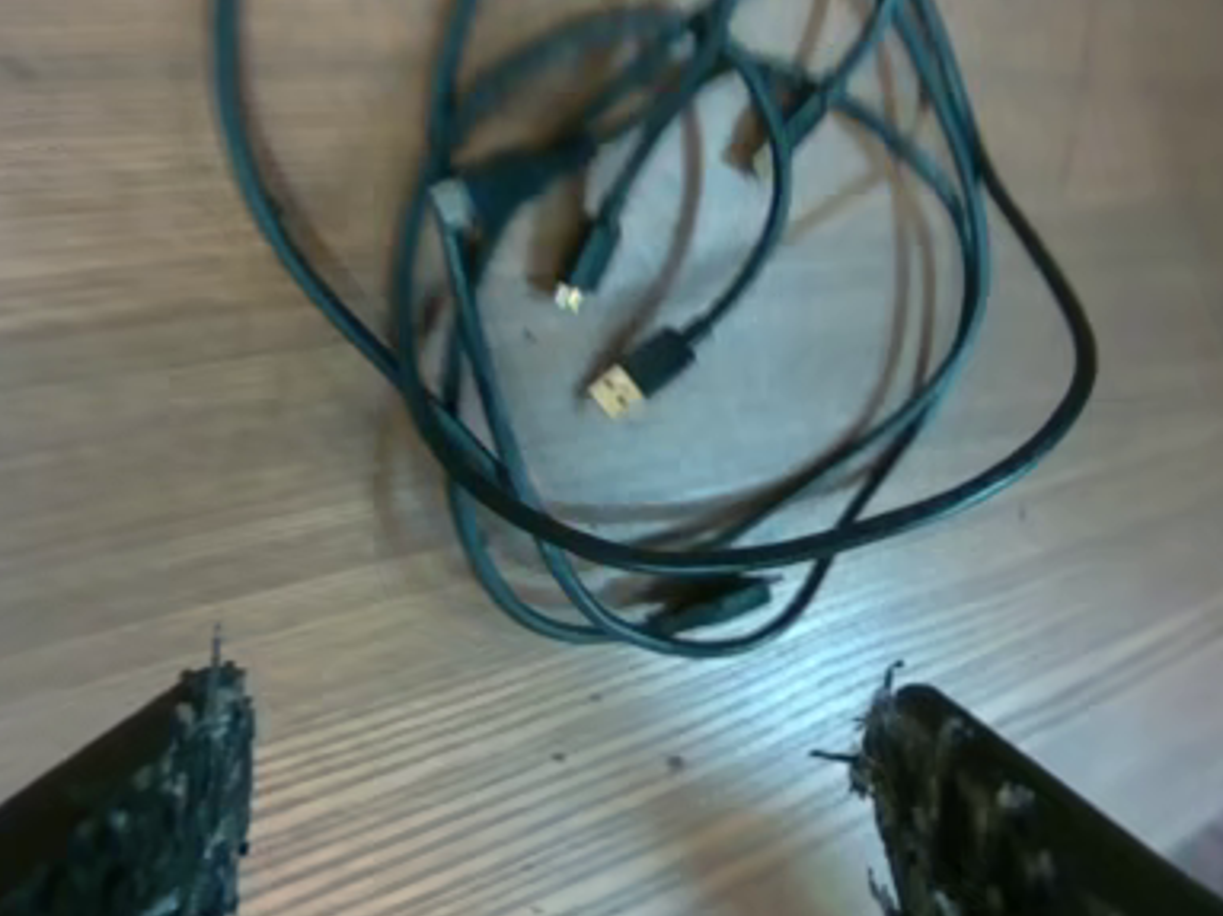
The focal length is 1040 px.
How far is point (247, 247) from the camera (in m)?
0.252
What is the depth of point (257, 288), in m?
0.256
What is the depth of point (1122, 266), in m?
0.445
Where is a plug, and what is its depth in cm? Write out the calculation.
Location: (630, 381)
Edges: (599, 407), (687, 338)
Apparent size = sqrt((687 - 599)**2 + (407 - 338)**2) = 112 px
Actual size ~ 3.4 cm
Depth = focal length * actual size / apparent size = 1040 * 3.4 / 112 = 31.6 cm
